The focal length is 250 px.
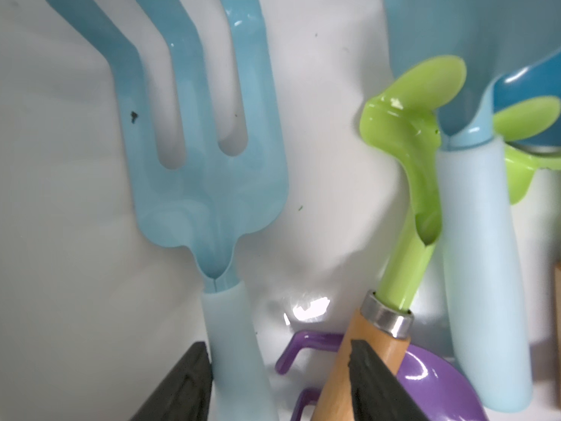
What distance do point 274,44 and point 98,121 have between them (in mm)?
82

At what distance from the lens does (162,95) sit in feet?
0.349

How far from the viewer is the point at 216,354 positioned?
9.5 centimetres

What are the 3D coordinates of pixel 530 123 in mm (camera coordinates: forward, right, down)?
(79, 77, -25)

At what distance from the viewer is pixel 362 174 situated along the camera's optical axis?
10.8 centimetres

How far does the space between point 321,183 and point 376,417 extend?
0.250ft

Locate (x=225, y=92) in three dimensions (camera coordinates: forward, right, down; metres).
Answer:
(0.105, -0.023, -0.046)

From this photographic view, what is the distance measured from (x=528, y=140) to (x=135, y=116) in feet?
0.480

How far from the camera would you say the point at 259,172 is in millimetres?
109

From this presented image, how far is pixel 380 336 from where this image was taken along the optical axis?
0.097 metres

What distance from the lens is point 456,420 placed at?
112 millimetres

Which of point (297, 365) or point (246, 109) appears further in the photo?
point (297, 365)

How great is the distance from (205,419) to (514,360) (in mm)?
114

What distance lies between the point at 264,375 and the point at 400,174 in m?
0.094

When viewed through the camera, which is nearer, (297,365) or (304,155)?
(304,155)

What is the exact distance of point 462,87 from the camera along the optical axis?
7.5 centimetres

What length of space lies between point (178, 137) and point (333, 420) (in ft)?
0.419

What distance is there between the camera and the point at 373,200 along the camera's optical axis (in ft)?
0.362

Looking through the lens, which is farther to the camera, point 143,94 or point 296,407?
point 296,407

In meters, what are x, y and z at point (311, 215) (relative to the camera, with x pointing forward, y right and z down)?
(0.114, 0.014, 0.002)

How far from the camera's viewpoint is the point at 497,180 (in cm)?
7.8
